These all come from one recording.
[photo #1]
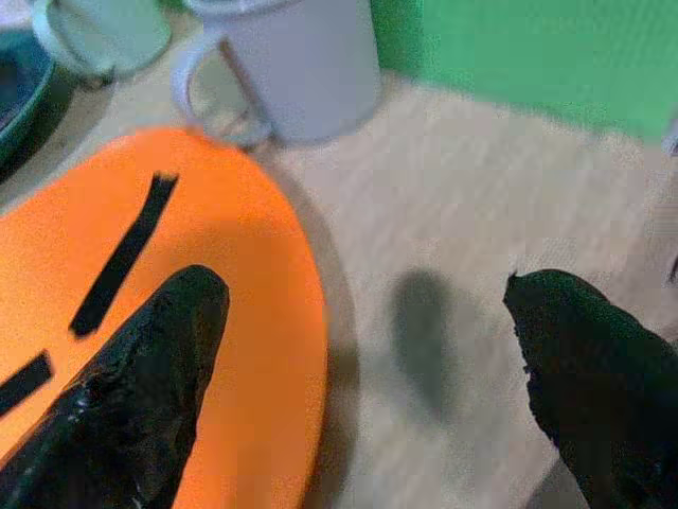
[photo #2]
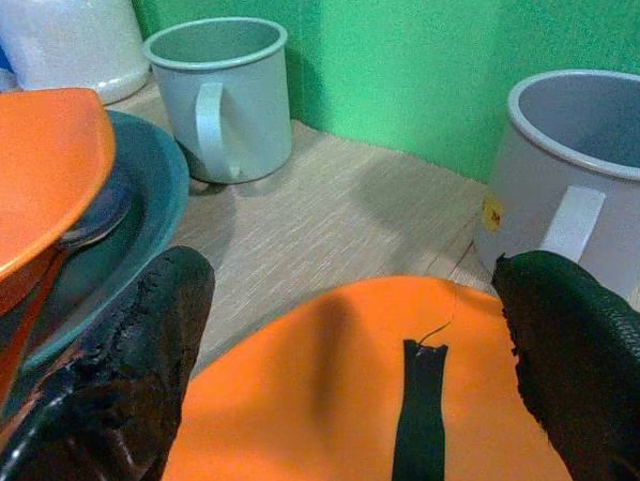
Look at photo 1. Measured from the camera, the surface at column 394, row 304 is 6.6 inches away.
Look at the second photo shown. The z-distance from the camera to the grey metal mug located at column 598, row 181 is 5.8 inches.
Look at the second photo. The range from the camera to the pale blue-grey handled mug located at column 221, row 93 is 8.8 inches.
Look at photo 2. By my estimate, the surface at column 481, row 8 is 8.5 inches from the camera.
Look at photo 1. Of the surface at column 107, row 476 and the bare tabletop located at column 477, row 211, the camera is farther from the bare tabletop located at column 477, row 211.
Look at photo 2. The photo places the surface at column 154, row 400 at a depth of 2.6 inches.
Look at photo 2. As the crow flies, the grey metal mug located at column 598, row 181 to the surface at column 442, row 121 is 5.0 inches.
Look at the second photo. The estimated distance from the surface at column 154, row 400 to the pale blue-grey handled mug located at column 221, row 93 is 7.4 inches.
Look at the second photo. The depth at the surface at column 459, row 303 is 7.2 inches.
